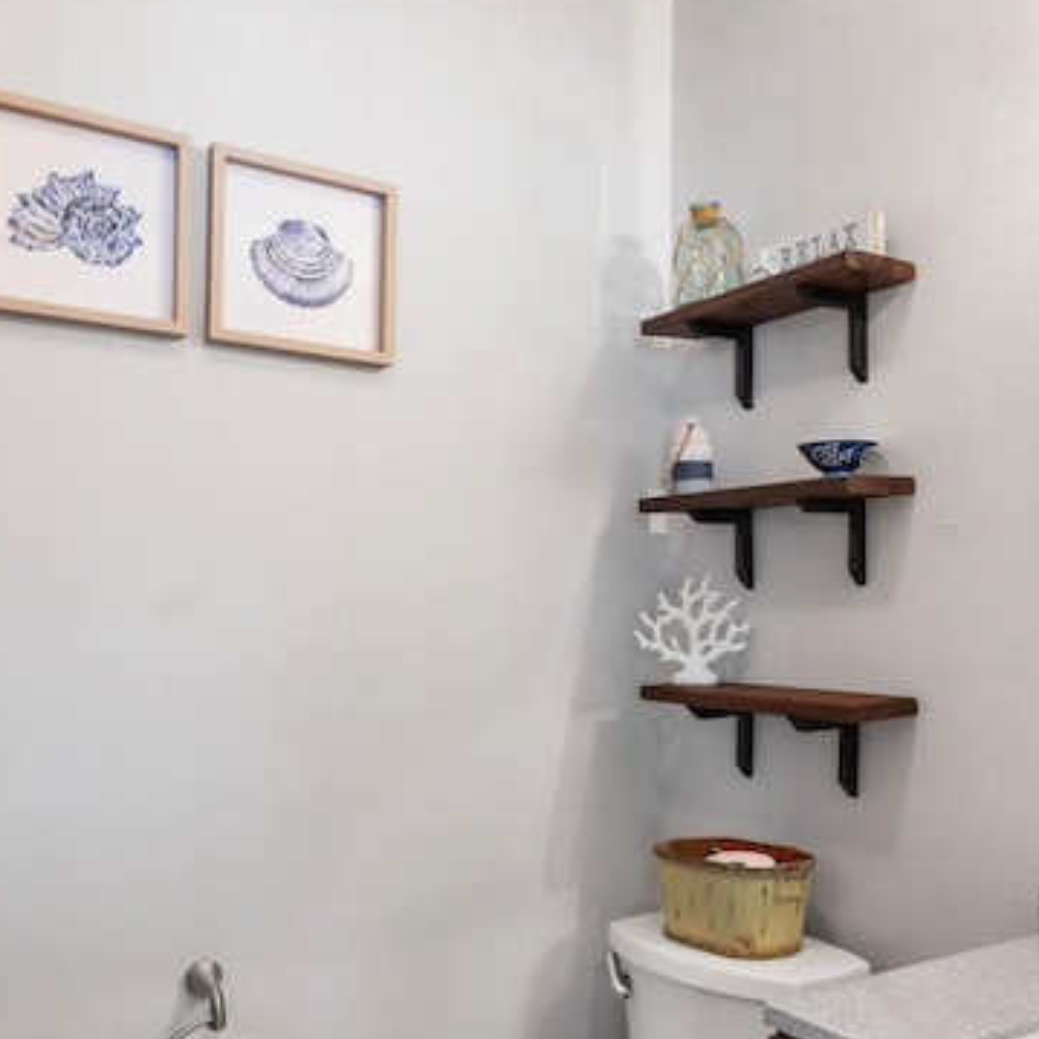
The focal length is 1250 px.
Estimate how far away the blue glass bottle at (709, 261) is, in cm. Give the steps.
Edges: (709, 201), (709, 300)
Real span ≈ 16.0 cm
Span in pixels = 300 - 201 = 99 px
Depth = focal length * real span / span in pixels = 1250 * 16.0 / 99 = 202.0 cm
